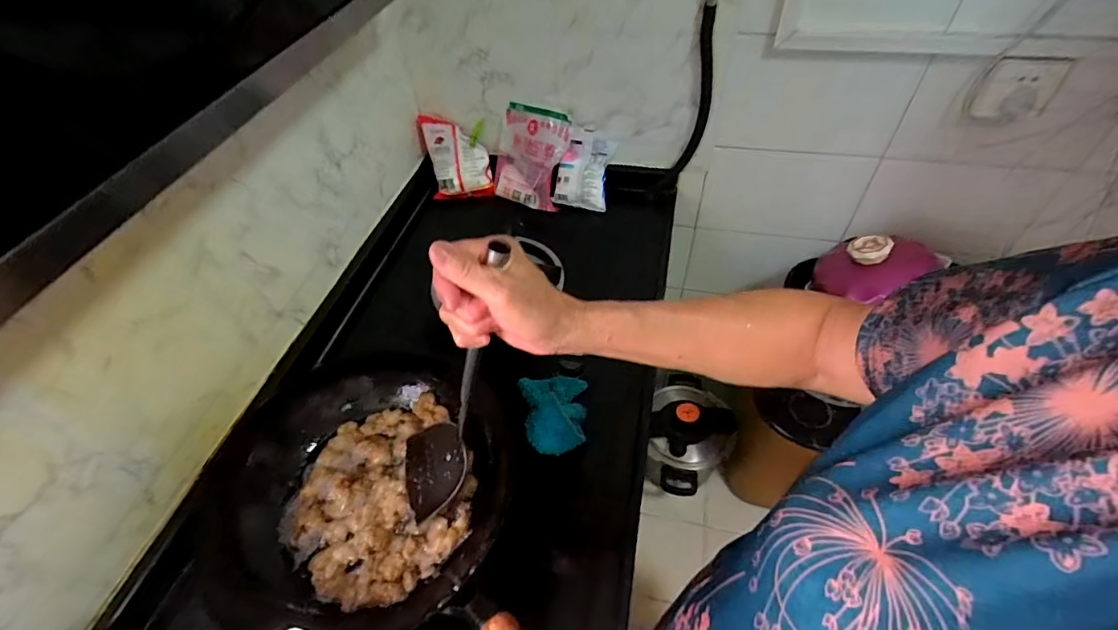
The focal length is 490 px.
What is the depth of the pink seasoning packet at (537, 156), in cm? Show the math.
Opposite edges: (542, 107), (523, 205)
Physical span ≈ 21.2 cm
Apparent span = √((542 − 523)² + (205 − 107)²) = 100 px
Distance = focal length × physical span / apparent span = 490 × 21.2 / 100 = 103.9 cm
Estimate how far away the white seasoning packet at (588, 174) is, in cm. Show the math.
Opposite edges: (590, 128), (576, 208)
Physical span ≈ 17.2 cm
Apparent span = √((590 − 576)² + (208 − 128)²) = 81 px
Distance = focal length × physical span / apparent span = 490 × 17.2 / 81 = 104.0 cm
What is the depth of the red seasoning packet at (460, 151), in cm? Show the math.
Opposite edges: (437, 116), (459, 198)
Physical span ≈ 18.8 cm
Apparent span = √((459 − 437)² + (198 − 116)²) = 85 px
Distance = focal length × physical span / apparent span = 490 × 18.8 / 85 = 108.4 cm
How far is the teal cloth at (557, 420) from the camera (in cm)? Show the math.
Opposite edges: (554, 376), (553, 455)
Physical span ≈ 10.9 cm
Apparent span = √((554 − 553)² + (455 − 376)²) = 79 px
Distance = focal length × physical span / apparent span = 490 × 10.9 / 79 = 67.6 cm
